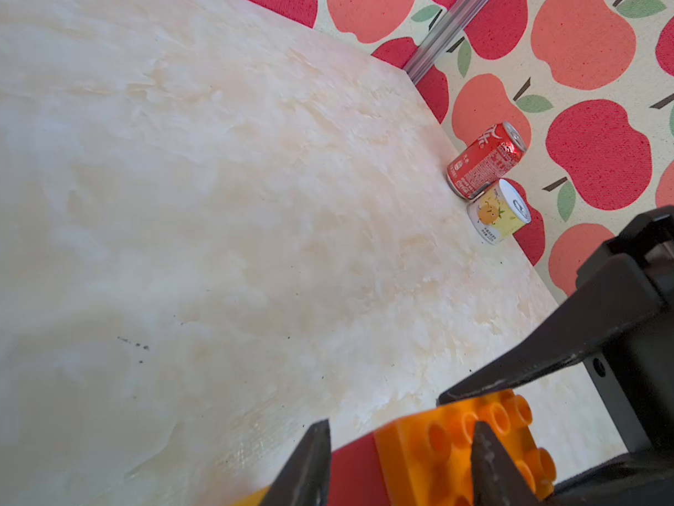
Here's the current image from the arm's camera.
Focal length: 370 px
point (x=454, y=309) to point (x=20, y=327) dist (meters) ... 0.333
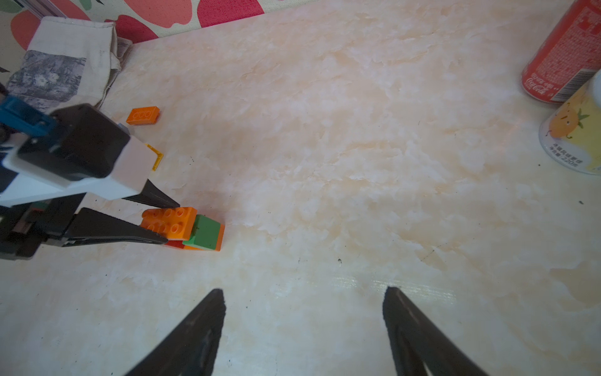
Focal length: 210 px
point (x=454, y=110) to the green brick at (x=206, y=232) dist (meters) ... 0.341
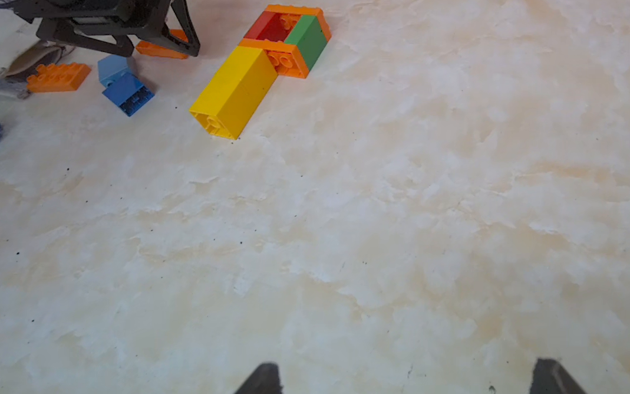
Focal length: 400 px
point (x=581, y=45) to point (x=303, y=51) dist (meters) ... 0.250
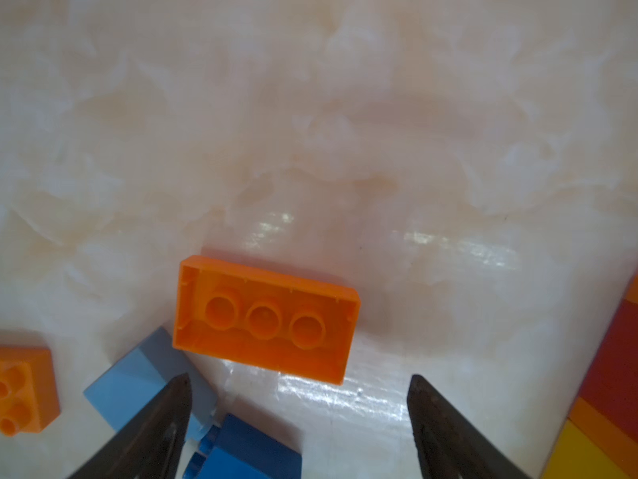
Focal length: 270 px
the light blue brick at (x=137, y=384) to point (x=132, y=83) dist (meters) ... 0.106
